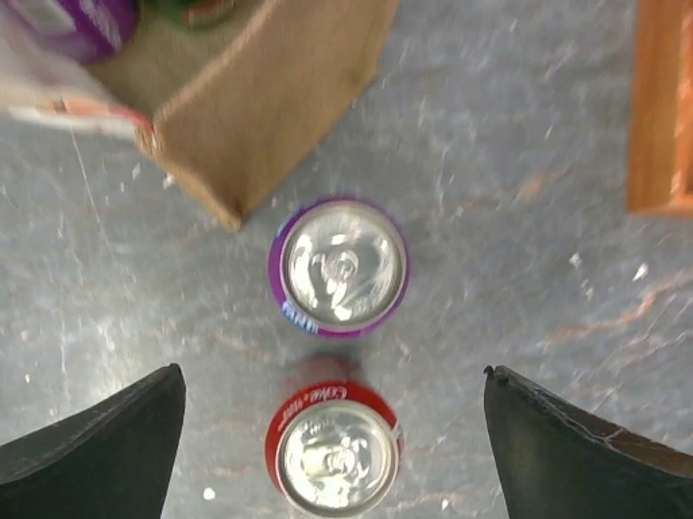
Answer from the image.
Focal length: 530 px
The canvas bag located at [274, 95] is positioned to the gripper's left.
The gap from the gripper tips to the red can located at [333, 460] is around ninety-one millimetres.
The distance from the camera to the canvas bag located at [274, 95] is two hundred thirty-four millimetres.
